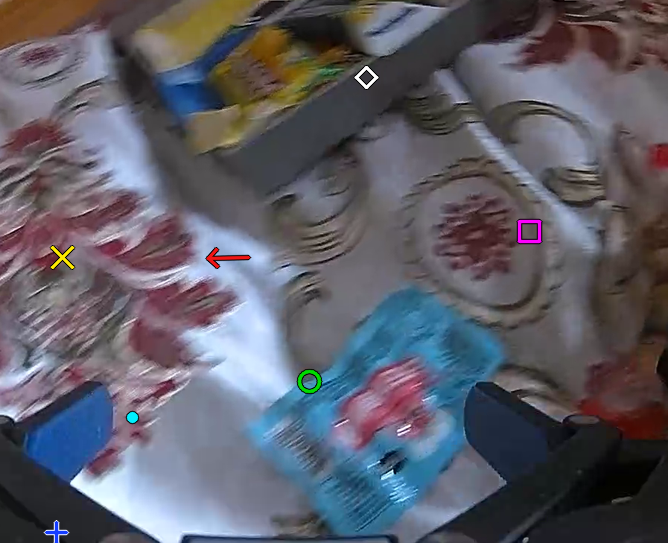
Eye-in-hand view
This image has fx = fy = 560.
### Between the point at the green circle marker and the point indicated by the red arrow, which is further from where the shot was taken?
the point indicated by the red arrow

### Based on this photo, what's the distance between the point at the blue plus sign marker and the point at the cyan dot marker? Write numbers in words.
sixteen centimetres

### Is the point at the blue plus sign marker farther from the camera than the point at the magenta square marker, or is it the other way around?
the point at the magenta square marker

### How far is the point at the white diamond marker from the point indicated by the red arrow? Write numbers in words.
twelve centimetres

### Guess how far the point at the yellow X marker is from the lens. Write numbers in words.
twenty-four centimetres

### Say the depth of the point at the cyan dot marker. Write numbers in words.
twenty-one centimetres

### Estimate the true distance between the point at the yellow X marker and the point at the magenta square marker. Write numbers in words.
twenty-one centimetres

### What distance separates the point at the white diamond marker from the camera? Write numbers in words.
twenty-six centimetres

